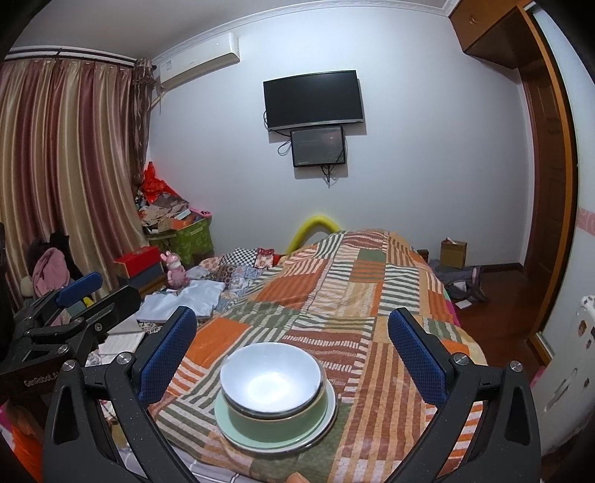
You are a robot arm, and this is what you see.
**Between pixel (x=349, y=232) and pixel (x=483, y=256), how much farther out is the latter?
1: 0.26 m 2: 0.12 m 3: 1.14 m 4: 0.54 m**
4

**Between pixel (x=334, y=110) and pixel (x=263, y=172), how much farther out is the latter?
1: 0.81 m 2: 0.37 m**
2

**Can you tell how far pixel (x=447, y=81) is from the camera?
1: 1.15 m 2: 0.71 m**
1

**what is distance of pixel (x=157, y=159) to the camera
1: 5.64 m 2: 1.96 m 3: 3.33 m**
2

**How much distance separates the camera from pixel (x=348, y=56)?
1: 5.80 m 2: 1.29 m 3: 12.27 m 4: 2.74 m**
2

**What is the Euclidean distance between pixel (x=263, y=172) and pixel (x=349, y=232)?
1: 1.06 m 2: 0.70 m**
1

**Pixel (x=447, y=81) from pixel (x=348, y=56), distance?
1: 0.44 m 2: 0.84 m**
2

